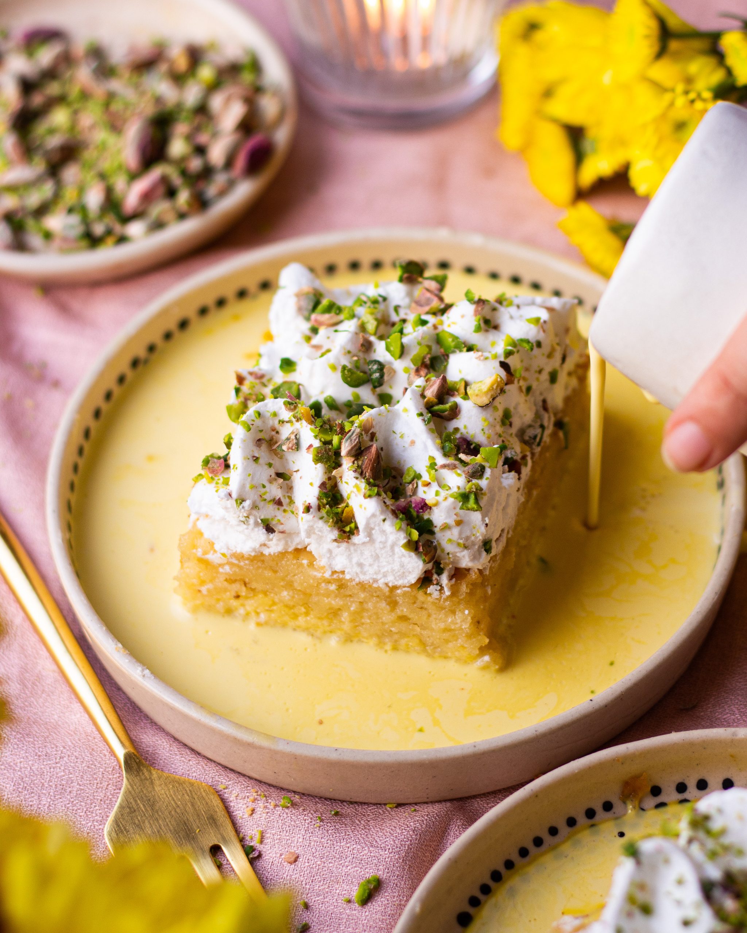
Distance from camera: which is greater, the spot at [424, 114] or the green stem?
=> the spot at [424, 114]
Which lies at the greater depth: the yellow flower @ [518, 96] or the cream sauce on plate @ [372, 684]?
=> the yellow flower
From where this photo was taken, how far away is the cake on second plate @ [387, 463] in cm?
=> roughly 32.0 centimetres
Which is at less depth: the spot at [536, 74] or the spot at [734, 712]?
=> the spot at [734, 712]
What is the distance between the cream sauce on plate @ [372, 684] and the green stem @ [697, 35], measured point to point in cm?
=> roughly 18.6 centimetres
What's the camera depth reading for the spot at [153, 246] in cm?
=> roughly 41.4 centimetres
